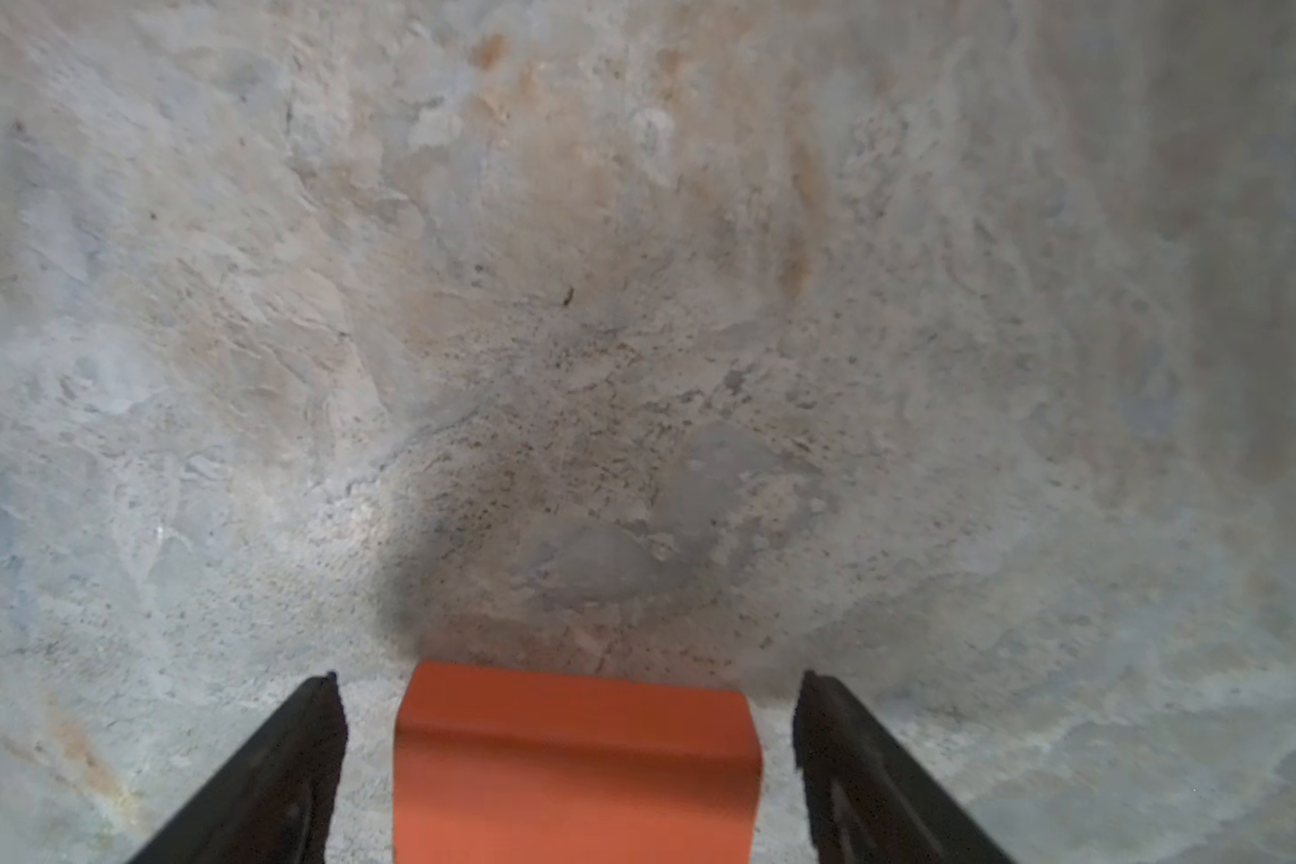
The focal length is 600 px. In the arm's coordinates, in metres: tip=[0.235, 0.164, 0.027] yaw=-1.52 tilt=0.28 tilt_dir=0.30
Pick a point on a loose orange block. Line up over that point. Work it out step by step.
Loose orange block: at (577, 775)
Where the gripper would land: (563, 686)
Offset right in the image ~ 0.004 m
Offset up in the image ~ -0.008 m
Image right, in the arm's axes = (cos(yaw), sin(yaw)) = (cos(-1.52), sin(-1.52)) = (0.051, -0.999)
Image up, in the arm's axes = (-sin(yaw), cos(yaw)) = (0.999, 0.051)
Move = offset right * image right + offset up * image up = 0.004 * (0.051, -0.999) + (-0.008) * (0.999, 0.051) = (-0.008, -0.004) m
Goal = tip + move = (0.235, 0.164) + (-0.008, -0.004) = (0.227, 0.160) m
Distance to move = sqrt((-0.008)**2 + (-0.004)**2) = 0.009 m
Lined up already (within 0.02 m)? 0.009 < 0.02, so yes
